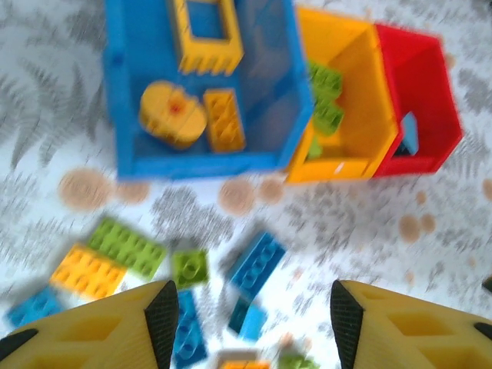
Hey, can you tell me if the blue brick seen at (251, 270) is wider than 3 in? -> no
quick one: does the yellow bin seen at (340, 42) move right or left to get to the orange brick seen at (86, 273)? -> left
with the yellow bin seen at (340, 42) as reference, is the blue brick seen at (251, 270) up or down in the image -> down
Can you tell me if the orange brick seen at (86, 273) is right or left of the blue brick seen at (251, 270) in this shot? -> left
